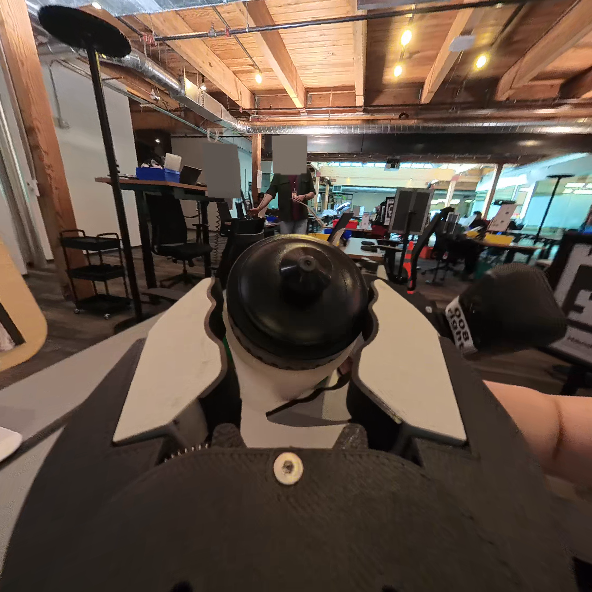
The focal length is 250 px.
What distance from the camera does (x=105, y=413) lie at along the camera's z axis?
6.3 centimetres

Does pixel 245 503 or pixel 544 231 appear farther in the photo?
pixel 544 231

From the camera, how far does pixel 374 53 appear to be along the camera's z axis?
3.931 metres

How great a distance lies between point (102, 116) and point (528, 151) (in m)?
6.911

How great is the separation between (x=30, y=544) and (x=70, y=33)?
2.315 m

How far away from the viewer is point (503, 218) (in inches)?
165.37

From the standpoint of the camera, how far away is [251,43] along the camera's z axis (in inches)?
153.79

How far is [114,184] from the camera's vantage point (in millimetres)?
1647

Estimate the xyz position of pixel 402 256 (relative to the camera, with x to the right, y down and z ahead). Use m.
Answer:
(0.786, -0.292, 1.832)

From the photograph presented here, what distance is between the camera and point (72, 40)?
1.413m

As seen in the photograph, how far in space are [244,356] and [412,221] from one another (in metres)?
1.903

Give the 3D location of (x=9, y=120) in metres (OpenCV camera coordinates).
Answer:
(-3.633, -2.223, 3.145)

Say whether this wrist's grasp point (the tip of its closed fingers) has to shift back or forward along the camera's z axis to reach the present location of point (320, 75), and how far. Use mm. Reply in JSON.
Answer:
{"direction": "forward", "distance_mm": 4601}

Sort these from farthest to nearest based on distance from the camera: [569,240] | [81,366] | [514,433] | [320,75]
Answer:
[320,75] → [569,240] → [81,366] → [514,433]

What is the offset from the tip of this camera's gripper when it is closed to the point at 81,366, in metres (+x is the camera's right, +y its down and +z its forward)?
(-0.437, 0.152, 0.364)

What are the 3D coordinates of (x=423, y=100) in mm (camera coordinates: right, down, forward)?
(2374, -3636, 4624)

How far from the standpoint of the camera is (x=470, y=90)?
14.955 ft

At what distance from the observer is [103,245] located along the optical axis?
6.788 ft

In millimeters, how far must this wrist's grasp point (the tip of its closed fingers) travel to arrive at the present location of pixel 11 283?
420

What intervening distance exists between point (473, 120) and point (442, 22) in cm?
197.0

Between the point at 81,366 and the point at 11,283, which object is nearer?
the point at 11,283

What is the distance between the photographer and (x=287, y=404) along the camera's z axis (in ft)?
0.558

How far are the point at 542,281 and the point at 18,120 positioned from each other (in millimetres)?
3413

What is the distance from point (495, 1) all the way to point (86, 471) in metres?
3.907

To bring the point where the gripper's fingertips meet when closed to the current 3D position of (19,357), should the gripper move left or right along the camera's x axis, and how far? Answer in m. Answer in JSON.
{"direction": "left", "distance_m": 0.355}

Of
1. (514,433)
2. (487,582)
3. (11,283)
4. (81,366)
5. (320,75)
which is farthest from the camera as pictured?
(320,75)

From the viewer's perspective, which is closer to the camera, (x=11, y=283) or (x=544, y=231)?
(x=11, y=283)
